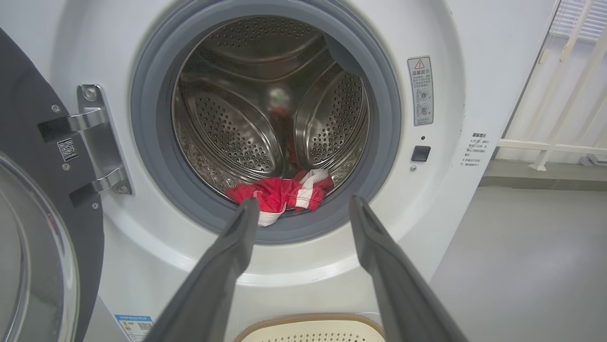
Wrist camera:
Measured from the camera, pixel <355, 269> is 38cm away.
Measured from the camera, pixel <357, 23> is 23cm away.
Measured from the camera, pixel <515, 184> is 116cm away.
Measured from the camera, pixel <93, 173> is 25cm away.
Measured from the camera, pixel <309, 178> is 42cm away.
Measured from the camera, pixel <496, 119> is 28cm away.
